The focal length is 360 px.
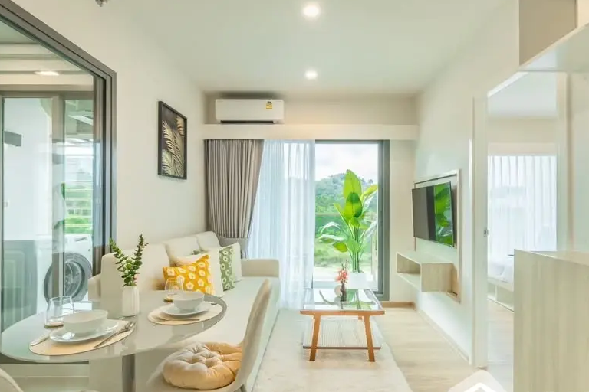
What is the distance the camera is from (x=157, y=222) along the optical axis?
3.21 m

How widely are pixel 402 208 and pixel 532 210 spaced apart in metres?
1.89

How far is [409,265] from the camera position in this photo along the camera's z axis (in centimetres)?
412

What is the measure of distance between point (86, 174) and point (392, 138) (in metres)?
3.24

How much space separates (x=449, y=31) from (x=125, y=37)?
243 cm

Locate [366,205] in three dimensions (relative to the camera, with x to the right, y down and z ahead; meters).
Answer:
(0.95, 0.13, 4.63)

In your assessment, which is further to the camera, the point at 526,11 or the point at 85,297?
the point at 85,297

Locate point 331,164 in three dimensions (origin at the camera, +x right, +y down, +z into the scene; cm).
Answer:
(50, -41, 472)

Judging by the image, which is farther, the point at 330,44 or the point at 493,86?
the point at 330,44

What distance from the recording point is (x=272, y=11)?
8.45 feet

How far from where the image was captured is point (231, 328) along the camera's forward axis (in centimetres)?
236

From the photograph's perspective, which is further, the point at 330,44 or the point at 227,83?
the point at 227,83

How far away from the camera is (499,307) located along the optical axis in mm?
4344

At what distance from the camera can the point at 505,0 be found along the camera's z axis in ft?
7.62

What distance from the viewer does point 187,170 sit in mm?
3952

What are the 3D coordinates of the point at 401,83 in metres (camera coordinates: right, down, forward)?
(1.22, -1.28, 4.04)

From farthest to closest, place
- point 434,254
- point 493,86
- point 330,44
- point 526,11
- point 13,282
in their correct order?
point 434,254 > point 330,44 > point 493,86 > point 13,282 > point 526,11

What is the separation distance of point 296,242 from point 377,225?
110 centimetres

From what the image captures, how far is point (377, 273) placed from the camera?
15.1 ft

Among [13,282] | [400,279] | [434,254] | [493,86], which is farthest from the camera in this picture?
[400,279]

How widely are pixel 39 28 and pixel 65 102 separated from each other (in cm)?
46

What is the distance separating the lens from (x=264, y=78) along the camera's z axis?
3978 millimetres

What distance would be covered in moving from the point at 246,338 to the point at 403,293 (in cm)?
337
